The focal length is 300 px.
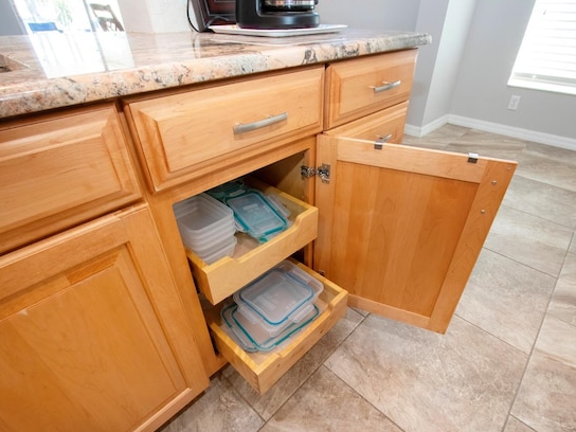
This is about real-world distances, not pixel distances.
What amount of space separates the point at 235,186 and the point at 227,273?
0.41 metres

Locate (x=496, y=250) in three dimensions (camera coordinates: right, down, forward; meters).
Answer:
(1.00, 0.16, 1.39)

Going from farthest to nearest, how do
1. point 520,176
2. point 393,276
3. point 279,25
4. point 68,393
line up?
point 520,176, point 393,276, point 279,25, point 68,393

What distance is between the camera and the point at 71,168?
44 cm

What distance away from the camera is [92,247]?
0.49 meters

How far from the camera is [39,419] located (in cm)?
55

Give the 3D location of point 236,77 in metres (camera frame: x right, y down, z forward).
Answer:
(-0.09, -0.26, 0.57)

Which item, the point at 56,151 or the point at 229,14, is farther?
the point at 229,14

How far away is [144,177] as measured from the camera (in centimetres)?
53

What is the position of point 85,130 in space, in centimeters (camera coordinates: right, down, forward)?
(-28, -12, 43)

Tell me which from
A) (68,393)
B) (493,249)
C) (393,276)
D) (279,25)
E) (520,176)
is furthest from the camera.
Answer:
(520,176)

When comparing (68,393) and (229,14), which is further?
(229,14)

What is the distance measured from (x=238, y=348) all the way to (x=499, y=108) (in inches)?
110

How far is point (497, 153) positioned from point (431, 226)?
6.29 ft

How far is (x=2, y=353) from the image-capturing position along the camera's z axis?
47cm

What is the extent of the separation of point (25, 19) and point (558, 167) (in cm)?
410

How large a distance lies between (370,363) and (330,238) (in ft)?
1.41

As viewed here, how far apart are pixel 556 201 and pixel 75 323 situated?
2261 millimetres

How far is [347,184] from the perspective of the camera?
0.81 metres

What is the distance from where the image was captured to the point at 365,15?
2.26 meters

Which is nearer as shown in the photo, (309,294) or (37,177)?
(37,177)

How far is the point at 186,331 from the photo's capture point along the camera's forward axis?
70cm

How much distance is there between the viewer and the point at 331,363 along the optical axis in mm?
974
